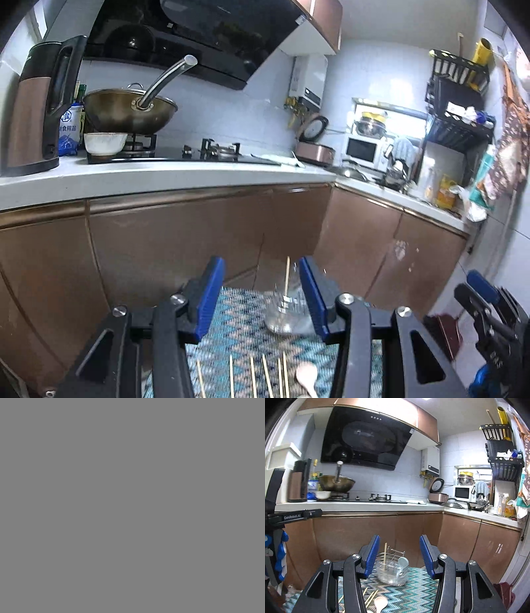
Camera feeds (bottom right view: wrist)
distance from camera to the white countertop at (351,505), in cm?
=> 52.6
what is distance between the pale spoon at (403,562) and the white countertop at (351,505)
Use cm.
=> 40.3
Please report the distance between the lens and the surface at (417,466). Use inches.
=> 58.2
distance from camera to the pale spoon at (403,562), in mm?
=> 387
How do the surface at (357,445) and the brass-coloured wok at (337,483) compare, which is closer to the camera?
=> brass-coloured wok at (337,483)
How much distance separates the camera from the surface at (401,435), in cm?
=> 85.9
